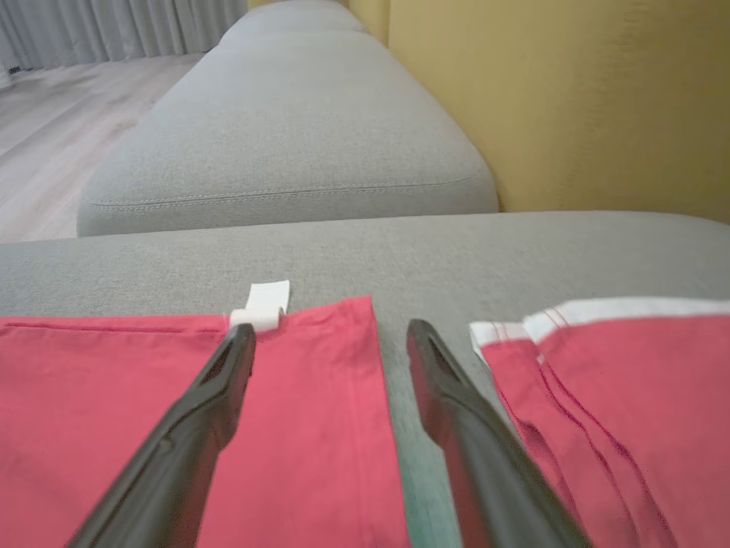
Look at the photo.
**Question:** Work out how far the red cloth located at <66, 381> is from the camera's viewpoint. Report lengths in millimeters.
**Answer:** around 166 millimetres

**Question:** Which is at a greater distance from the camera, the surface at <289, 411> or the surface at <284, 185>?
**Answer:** the surface at <284, 185>

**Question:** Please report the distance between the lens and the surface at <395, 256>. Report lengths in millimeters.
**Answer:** around 276 millimetres

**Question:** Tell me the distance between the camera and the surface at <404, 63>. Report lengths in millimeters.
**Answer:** around 1065 millimetres

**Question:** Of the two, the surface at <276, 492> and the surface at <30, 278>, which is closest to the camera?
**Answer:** the surface at <276, 492>

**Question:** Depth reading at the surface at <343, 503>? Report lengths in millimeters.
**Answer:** around 131 millimetres

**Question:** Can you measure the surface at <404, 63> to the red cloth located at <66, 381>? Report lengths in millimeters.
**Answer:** around 1118 millimetres

